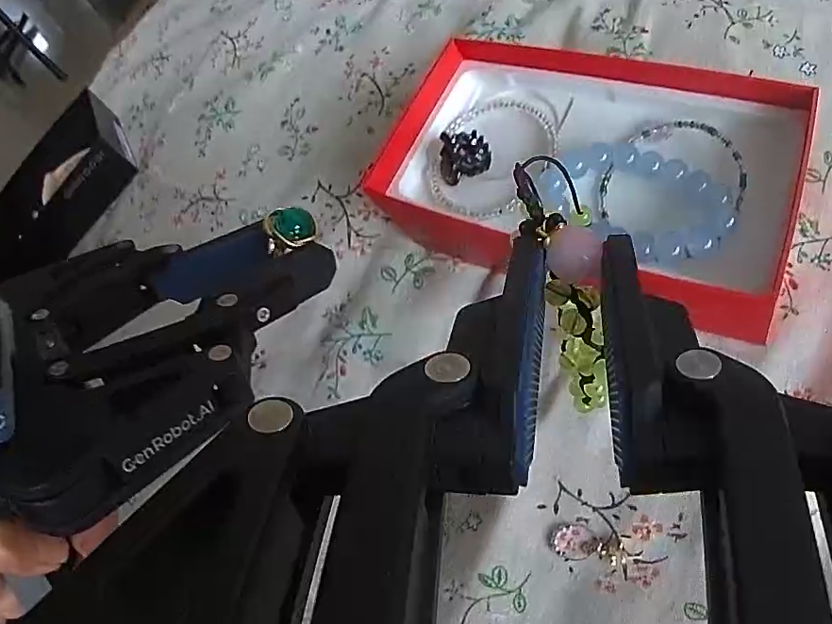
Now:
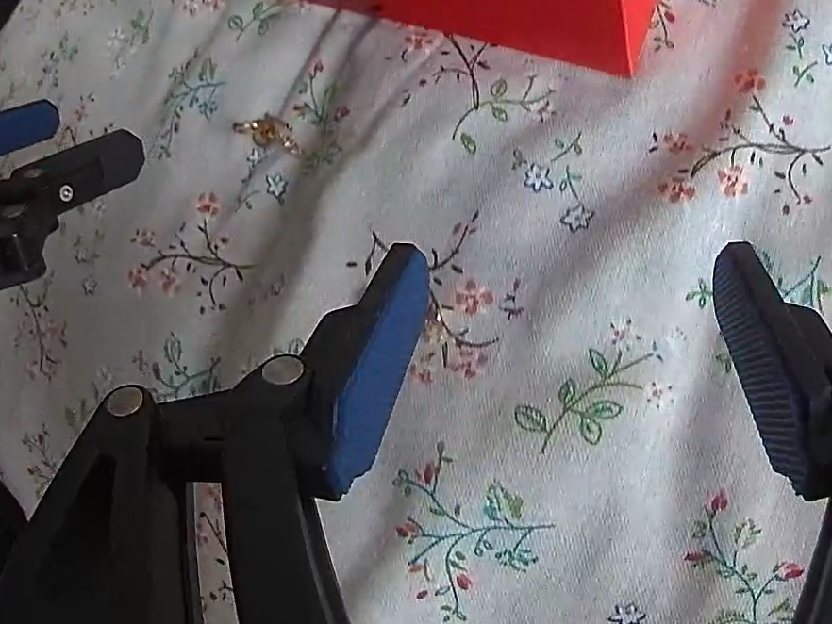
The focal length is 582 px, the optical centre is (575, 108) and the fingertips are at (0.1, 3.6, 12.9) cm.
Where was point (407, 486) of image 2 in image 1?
out of view
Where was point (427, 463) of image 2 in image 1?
out of view
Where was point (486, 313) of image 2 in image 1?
[657, 539]
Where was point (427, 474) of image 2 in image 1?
out of view
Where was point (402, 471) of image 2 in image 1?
out of view
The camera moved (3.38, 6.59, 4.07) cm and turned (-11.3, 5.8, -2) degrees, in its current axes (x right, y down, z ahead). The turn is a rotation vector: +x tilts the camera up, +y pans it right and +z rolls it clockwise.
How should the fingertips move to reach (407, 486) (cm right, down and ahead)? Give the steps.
In image 1: out of view, so can't triangulate
Depth by eye ≈ 13.4 cm
Right of the camera ≈ -4.8 cm
Down from the camera ≈ 10.7 cm
Offset = (right, down, depth) - fingertips = (-4.8, 10.7, 13.4) - (0.1, 3.6, 12.9) = (-4.9, 7.1, 0.5) cm
Between the fingers? no
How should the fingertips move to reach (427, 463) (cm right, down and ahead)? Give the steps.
In image 1: out of view, so can't triangulate
Depth by eye ≈ 13.8 cm
Right of the camera ≈ -4.2 cm
Down from the camera ≈ 10.0 cm
Offset = (right, down, depth) - fingertips = (-4.2, 10.0, 13.8) - (0.1, 3.6, 12.9) = (-4.3, 6.4, 0.9) cm
Between the fingers? no
